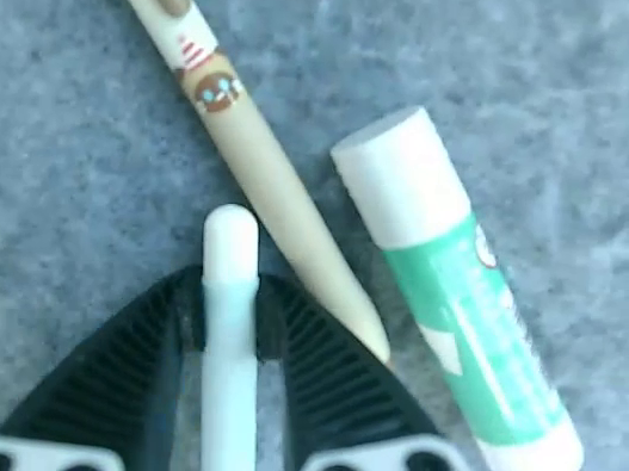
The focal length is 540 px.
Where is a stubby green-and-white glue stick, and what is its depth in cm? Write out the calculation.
Position in the image: (394, 166)
Edges: (418, 325), (505, 282)
Size in the image = √((505 - 418)² + (325 - 282)²) = 97 px
Real size ≈ 1.8 cm
Depth = focal length · real size / size in the image = 540 · 1.8 / 97 = 10.0 cm
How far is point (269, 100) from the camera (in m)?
0.108
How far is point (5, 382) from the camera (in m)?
0.118
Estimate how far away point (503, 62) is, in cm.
10.7
